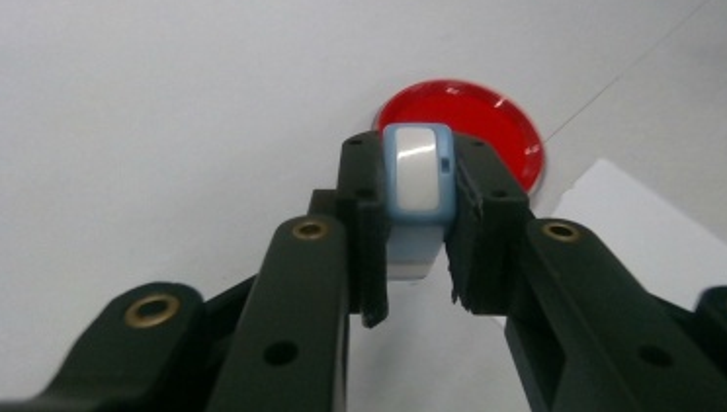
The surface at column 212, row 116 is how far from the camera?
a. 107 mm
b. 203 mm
b. 203 mm
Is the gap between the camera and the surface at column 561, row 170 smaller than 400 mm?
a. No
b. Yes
b. Yes
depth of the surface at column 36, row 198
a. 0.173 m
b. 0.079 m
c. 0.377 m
a. 0.173 m
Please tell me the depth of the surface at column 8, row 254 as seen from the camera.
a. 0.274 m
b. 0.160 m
b. 0.160 m
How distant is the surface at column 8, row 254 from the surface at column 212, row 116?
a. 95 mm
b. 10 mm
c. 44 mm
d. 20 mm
a. 95 mm
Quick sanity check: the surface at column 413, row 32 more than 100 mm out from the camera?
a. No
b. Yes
b. Yes
